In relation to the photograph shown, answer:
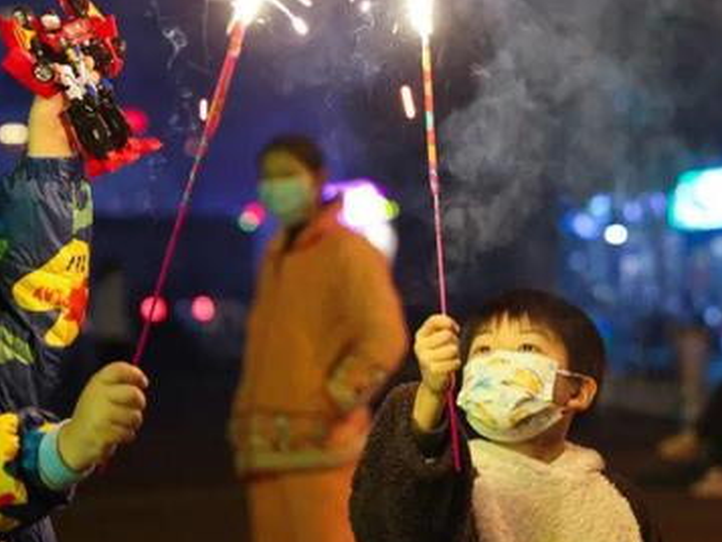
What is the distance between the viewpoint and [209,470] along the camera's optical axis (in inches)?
596

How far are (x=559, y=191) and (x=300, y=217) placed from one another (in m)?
0.98

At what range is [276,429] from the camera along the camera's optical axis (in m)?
5.99

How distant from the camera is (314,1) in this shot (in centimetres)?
456

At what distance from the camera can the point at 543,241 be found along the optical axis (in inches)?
297

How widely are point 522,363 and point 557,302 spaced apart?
223 mm

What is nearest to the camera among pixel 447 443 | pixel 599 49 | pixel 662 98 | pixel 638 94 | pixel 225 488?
pixel 447 443

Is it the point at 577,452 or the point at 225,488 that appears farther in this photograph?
the point at 225,488

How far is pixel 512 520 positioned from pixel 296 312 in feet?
9.67

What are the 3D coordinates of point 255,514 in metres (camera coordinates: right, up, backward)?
(-0.38, -0.89, -6.09)

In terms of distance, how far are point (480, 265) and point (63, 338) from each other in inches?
69.4

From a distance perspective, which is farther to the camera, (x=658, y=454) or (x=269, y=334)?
(x=658, y=454)

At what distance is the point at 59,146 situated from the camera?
3253 mm

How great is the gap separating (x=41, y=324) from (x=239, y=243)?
31069 mm

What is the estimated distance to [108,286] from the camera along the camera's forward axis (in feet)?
47.0

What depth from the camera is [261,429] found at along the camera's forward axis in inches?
237

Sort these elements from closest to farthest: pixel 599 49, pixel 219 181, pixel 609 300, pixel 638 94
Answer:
1. pixel 599 49
2. pixel 219 181
3. pixel 638 94
4. pixel 609 300

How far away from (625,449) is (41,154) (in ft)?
42.0

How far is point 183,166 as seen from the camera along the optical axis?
4.29 meters

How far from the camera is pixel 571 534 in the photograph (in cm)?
323

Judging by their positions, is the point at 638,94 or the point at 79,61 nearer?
the point at 79,61

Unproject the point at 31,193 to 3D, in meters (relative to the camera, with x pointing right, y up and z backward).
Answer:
(-0.64, 0.15, -3.20)

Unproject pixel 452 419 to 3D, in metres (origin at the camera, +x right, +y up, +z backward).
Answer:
(0.16, -0.26, -2.97)
